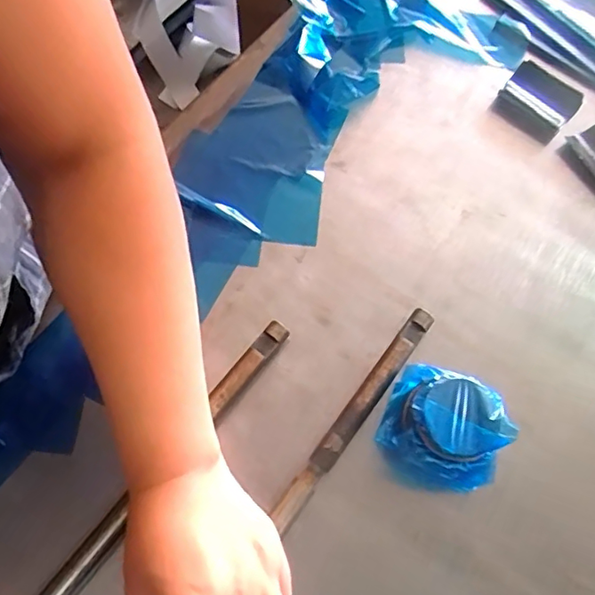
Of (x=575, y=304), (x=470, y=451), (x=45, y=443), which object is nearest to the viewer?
(x=470, y=451)

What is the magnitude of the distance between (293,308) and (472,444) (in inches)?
6.48

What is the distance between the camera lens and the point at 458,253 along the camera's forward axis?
1.471 ft

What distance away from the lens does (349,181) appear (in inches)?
18.86

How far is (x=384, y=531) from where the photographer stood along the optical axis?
14.20 inches

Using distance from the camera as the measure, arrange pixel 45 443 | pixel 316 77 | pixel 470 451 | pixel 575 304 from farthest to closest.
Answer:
pixel 316 77, pixel 575 304, pixel 45 443, pixel 470 451

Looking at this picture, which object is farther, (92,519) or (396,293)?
(396,293)

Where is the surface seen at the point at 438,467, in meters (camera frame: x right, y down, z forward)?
(0.088, 0.106, 0.345)

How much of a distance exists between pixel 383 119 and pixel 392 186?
0.226ft

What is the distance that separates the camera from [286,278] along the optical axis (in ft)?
1.430

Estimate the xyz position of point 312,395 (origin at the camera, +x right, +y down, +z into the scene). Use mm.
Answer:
(11, 70, 396)

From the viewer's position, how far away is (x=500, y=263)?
0.445m

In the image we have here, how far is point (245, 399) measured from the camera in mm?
396

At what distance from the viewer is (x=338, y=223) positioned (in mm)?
464

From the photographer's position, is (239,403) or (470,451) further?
(239,403)

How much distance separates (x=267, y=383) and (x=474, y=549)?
0.576 ft

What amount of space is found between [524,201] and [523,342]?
0.430 ft

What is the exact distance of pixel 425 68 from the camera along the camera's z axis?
1.777 feet

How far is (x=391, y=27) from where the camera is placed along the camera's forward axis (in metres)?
0.560

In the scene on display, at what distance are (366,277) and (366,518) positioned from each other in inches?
7.01

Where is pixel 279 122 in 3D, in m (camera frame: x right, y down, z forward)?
(-0.016, -0.161, 0.517)

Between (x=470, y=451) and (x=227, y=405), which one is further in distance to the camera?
(x=227, y=405)

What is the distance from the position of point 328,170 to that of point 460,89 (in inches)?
6.25
